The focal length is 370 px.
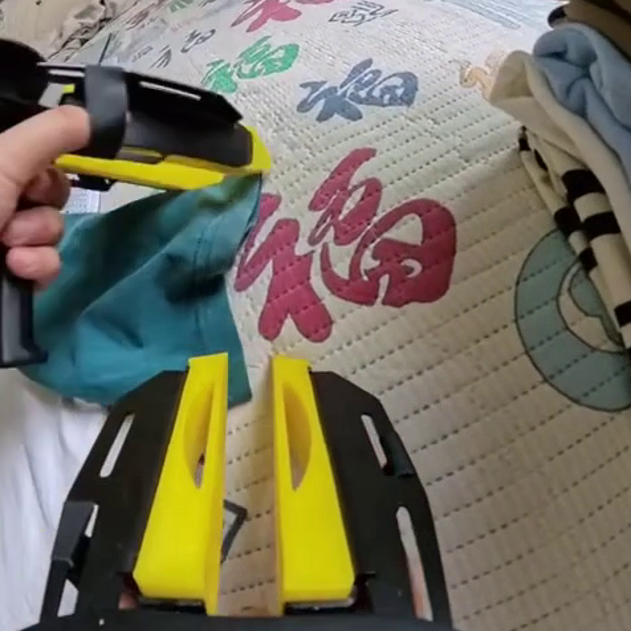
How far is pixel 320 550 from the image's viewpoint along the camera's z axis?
2.39 inches

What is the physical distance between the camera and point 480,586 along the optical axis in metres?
0.113

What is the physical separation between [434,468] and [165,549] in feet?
0.373

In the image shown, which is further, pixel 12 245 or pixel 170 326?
pixel 170 326

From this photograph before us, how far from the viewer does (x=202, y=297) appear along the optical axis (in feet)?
0.695

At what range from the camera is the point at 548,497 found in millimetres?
121

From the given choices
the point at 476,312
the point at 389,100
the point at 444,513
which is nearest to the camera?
the point at 444,513

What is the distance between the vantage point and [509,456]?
0.133 m

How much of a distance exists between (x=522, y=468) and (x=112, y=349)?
21.5 centimetres

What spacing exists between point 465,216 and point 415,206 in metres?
0.027

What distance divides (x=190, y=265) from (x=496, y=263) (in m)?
0.158

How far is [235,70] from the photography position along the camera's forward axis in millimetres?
357

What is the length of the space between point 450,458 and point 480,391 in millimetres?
30

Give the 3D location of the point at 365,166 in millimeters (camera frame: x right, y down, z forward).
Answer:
(32, -91, 224)

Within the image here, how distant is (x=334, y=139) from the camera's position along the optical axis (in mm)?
245

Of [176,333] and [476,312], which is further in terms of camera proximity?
[176,333]

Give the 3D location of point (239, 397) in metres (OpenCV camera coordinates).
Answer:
(-0.036, 0.039, 0.173)

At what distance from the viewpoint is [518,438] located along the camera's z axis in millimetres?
135

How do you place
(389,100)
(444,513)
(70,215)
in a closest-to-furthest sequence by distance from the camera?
(444,513) → (389,100) → (70,215)

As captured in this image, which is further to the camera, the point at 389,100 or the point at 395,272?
the point at 389,100

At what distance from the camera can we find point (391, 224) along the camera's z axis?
19.8cm

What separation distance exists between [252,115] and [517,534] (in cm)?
33.1

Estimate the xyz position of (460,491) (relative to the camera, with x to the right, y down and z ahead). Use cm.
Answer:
(5.9, 6.6, 13.2)
